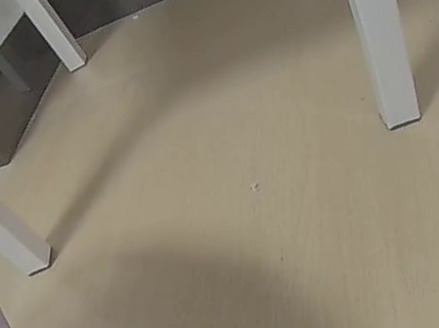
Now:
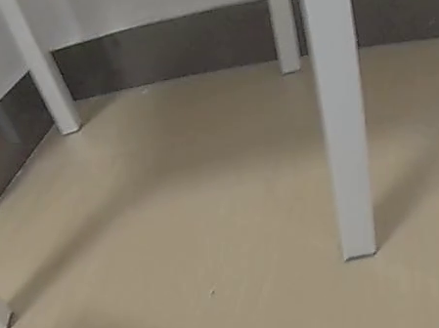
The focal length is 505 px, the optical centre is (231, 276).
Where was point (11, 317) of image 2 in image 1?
[52, 253]
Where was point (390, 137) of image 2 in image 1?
[414, 6]
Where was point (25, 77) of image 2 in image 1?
[22, 20]
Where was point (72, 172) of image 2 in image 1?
[87, 105]
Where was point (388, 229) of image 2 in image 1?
[429, 93]
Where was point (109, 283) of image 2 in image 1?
[147, 199]
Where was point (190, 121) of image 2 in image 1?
[198, 31]
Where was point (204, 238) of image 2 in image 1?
[237, 136]
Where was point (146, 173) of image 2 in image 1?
[163, 88]
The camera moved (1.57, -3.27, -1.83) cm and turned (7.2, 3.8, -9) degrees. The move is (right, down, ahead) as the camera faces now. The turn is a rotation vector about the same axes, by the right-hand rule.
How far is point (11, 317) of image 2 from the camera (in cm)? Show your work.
Same point in image 1: (52, 253)
Lens distortion: too large to triangulate
Depth ≈ 45.7 cm
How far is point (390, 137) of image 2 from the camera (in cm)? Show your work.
Same point in image 1: (414, 6)
Lens distortion: too large to triangulate
Depth ≈ 50.2 cm
